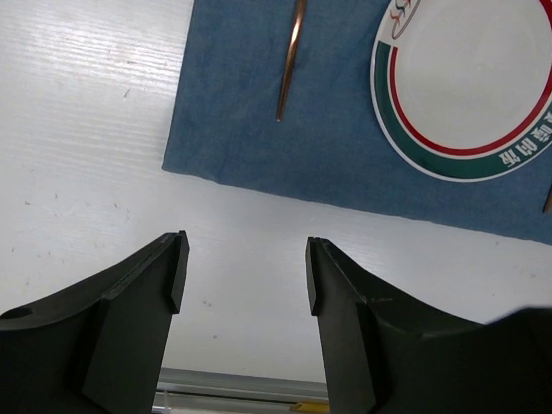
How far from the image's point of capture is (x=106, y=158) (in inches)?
13.16

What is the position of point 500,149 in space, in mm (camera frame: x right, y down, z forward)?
(208, -53, 369)

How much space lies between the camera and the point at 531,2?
336 mm

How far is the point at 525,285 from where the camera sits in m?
0.440

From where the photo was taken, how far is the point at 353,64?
332 mm

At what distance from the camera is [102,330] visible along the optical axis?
7.9 centimetres

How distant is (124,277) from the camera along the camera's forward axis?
99 millimetres

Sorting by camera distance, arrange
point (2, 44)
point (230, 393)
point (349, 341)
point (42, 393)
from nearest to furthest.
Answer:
point (42, 393), point (349, 341), point (2, 44), point (230, 393)

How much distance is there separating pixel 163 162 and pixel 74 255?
0.409 feet

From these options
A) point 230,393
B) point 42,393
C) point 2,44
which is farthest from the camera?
point 230,393

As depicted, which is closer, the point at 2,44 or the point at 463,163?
the point at 2,44

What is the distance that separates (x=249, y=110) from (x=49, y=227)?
8.23 inches

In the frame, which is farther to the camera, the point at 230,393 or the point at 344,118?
the point at 230,393

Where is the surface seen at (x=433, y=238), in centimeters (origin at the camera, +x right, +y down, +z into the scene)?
(15.9, 3.2, 40.5)

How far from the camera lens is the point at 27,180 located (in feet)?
1.085

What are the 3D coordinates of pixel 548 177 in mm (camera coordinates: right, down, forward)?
(271, -29, 397)

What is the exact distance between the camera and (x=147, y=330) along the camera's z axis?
0.110 metres

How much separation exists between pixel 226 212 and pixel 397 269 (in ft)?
0.613

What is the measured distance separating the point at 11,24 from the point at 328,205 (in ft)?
0.997

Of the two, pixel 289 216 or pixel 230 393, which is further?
pixel 230 393

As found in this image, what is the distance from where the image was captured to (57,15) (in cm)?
29.5

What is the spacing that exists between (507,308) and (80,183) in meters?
0.464

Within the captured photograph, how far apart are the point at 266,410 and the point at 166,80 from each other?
367 millimetres
